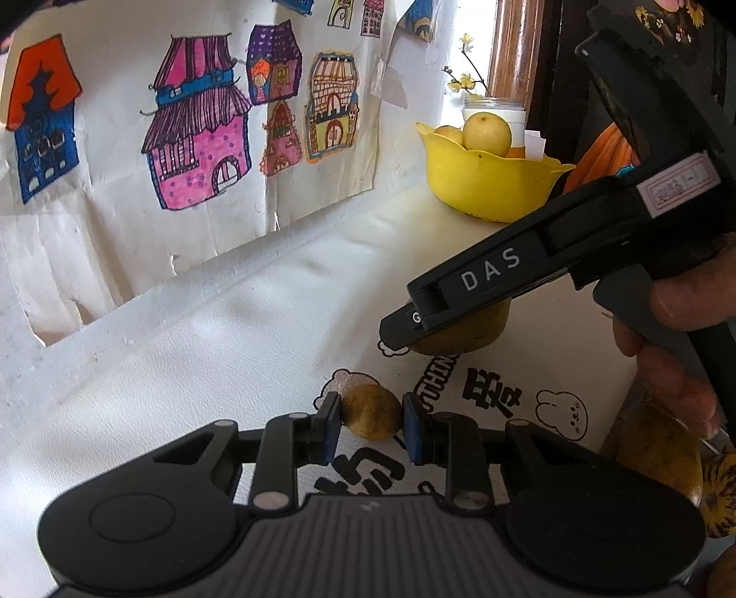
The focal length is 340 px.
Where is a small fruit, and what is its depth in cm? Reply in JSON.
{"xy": [371, 412], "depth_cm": 14.1}
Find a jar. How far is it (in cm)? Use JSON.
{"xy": [495, 110], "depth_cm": 32.9}
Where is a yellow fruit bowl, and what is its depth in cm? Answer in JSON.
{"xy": [488, 184], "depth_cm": 35.7}
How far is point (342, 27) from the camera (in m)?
0.222
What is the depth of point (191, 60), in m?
0.135
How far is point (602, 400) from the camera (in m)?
0.194
